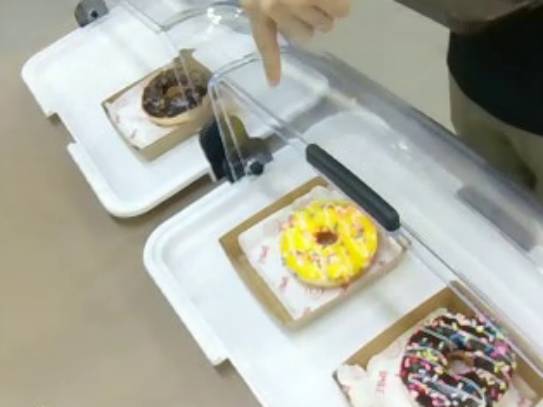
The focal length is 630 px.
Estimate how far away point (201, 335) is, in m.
0.575
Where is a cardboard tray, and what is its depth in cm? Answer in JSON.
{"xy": [530, 388], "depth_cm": 44.3}
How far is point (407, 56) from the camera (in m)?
2.025
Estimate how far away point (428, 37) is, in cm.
205.9
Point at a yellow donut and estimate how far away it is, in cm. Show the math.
Position in the image: (329, 241)
Edges: (281, 244), (377, 244)
Apparent span = 377 - 281 = 96 px
Physical span ~ 9.3 cm
Depth = focal length * physical span / apparent span = 630 * 9.3 / 96 = 61.0 cm
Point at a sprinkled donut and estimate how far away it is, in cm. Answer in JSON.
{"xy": [460, 359], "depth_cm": 46.8}
